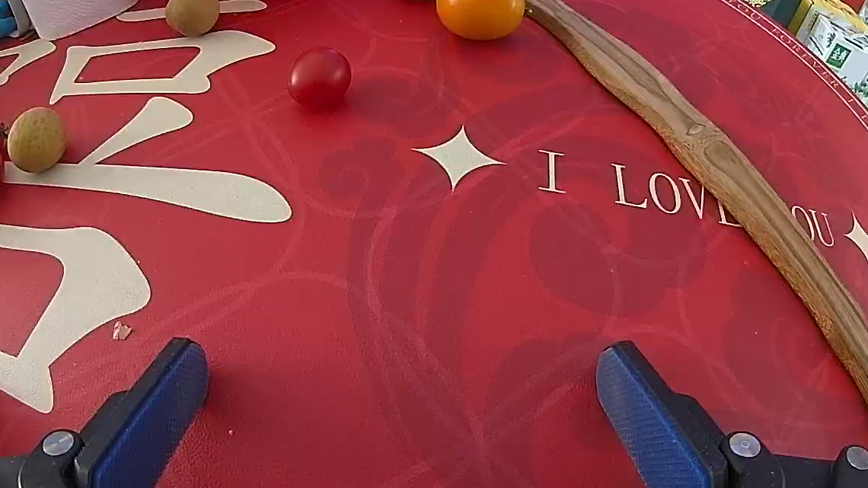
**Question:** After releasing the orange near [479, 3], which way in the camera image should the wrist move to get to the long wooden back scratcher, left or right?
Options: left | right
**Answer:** right

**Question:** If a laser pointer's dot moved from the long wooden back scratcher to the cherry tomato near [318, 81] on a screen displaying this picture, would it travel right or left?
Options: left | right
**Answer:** left

